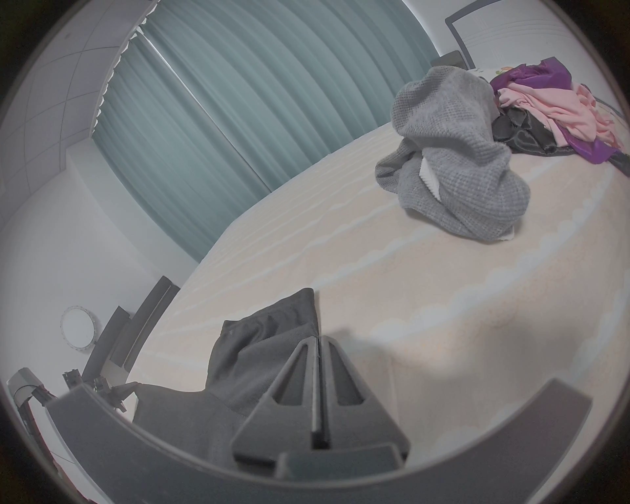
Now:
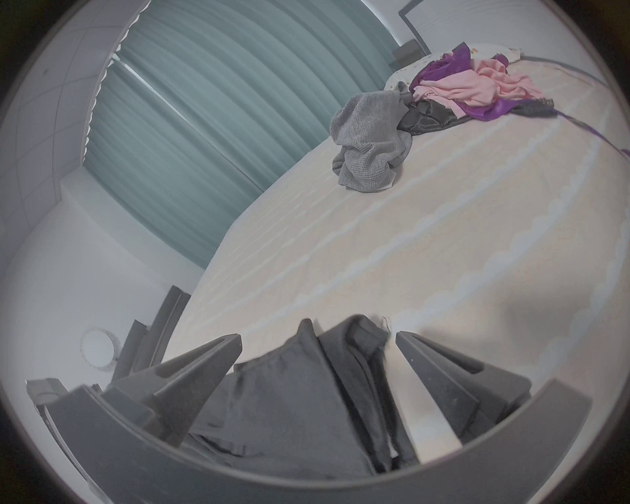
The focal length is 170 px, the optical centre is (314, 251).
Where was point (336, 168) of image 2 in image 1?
[382, 176]
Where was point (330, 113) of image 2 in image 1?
[357, 114]
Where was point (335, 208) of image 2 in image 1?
[392, 252]
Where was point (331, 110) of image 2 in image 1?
[358, 112]
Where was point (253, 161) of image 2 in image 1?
[265, 157]
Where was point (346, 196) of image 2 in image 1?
[412, 231]
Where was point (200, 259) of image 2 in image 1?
[196, 252]
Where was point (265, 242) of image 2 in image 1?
[257, 271]
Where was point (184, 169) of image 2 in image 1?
[191, 156]
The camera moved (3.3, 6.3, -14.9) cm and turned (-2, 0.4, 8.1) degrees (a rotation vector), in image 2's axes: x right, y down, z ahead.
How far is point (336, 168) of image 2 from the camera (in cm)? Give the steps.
In image 1: (382, 176)
Lens distortion: too large to triangulate
Estimated depth ≈ 38.7 cm
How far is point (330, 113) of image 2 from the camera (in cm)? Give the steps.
In image 1: (357, 114)
Lens distortion: too large to triangulate
Estimated depth ≈ 109.9 cm
